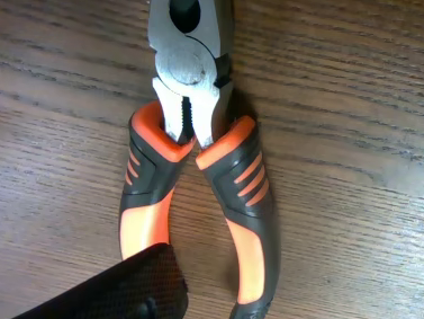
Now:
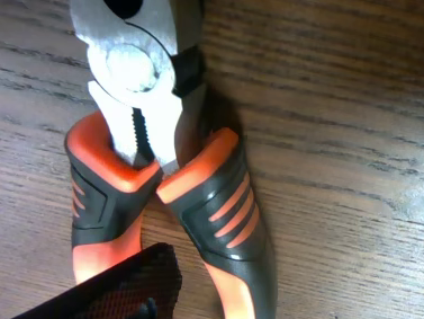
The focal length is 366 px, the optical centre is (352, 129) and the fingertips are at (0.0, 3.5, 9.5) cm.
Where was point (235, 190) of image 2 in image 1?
[253, 161]
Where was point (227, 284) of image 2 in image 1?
[243, 238]
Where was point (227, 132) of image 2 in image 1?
[247, 118]
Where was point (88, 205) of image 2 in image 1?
[140, 174]
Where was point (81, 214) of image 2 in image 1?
[134, 182]
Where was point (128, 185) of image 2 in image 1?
[174, 156]
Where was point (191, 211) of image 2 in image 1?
[220, 175]
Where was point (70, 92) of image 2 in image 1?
[125, 91]
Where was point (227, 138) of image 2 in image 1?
[248, 121]
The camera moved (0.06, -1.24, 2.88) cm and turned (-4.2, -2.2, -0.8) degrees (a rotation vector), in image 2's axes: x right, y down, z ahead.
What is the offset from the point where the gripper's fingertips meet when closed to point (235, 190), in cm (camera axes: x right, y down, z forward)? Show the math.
In image 1: (253, 161)
Lens distortion: small
With the camera's turn undone = (253, 161) rotated by (4.2, 2.2, 0.8) degrees = (268, 133)
Parallax in y = 133 − 190 = -57 px
Pixels from centre = 133 − 129 = 4 px
Depth = (focal length × move down − pixels from centre × move ahead) / parallax = (366 × (-1.24) − 4 × 2.88) / (-57) = (-453.84 − 11.52) / (-57) = -465.36 / (-57) = 8.2 cm
Right of the camera = (x − centre x) × depth / focal length = (235 − 352) × 8.2 / 366 = -2.6 cm
Down from the camera = (y − centre y) × depth / focal length = (190 − 129) × 8.2 / 366 = 1.4 cm
Offset = (right, down, depth) − fingertips = (-2.6, 1.4, 8.2) − (0.0, 3.5, 9.5) = (-2.6, -2.1, -1.3) cm
Between the fingers? no
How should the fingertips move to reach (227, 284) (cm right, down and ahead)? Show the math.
In image 1: (243, 238)
Lens distortion: small
With the camera's turn undone = (243, 238) rotated by (4.2, 2.2, 0.8) degrees = (259, 207)
Parallax in y = 207 − 284 = -77 px
Pixels from centre = 207 − 129 = 78 px
Depth = (focal length × move down − pixels from centre × move ahead) / parallax = (366 × (-1.24) − 78 × 2.88) / (-77) = (-453.84 − 224.64) / (-77) = -678.48 / (-77) = 8.8 cm
Right of the camera = (x − centre x) × depth / focal length = (227 − 352) × 8.8 / 366 = -3.0 cm
Down from the camera = (y − centre y) × depth / focal length = (284 − 129) × 8.8 / 366 = 3.7 cm
Offset = (right, down, depth) − fingertips = (-3.0, 3.7, 8.8) − (0.0, 3.5, 9.5) = (-3.0, 0.2, -0.7) cm
Between the fingers? maybe
